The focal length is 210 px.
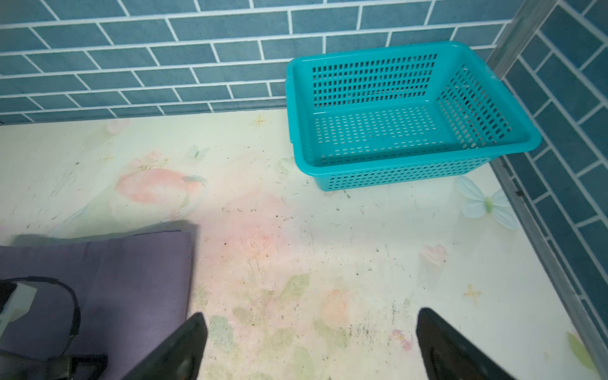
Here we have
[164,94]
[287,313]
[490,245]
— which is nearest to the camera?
[287,313]

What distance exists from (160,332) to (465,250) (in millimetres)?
466

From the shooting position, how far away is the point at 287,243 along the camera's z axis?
353 millimetres

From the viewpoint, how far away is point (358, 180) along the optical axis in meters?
0.36

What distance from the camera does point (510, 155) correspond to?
1.468 feet

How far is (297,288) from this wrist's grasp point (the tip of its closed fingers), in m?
0.24

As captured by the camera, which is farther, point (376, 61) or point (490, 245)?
point (376, 61)

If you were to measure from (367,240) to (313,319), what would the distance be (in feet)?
0.46

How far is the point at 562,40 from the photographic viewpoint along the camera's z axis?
1.138 feet

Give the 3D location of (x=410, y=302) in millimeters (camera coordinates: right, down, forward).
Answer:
(147, 141, 306)

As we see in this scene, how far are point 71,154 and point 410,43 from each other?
0.75 m

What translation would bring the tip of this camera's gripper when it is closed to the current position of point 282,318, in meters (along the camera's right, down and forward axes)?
(-0.035, 0.110, 0.209)

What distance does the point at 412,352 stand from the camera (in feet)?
0.92

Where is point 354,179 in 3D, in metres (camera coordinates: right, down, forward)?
(0.076, -0.027, 0.350)

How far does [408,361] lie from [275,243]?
0.771ft

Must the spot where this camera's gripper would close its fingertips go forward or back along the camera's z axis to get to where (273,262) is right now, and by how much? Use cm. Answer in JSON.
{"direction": "forward", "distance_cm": 24.5}

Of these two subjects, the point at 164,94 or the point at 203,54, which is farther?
the point at 164,94

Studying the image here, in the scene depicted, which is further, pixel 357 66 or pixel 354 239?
pixel 357 66

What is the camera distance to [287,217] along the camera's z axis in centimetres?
37.4

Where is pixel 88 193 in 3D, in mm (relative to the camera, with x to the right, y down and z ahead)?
(-430, -7, 417)

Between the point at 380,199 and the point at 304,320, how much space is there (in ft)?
0.74

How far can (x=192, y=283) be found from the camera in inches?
13.01

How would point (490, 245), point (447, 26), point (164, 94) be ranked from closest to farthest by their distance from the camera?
point (490, 245) < point (447, 26) < point (164, 94)

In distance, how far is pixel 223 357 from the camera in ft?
0.93

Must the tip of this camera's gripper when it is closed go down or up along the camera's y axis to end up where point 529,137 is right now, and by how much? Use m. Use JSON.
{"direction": "up", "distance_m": 0.131}

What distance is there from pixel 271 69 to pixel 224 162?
0.21m

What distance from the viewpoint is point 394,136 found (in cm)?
45.1
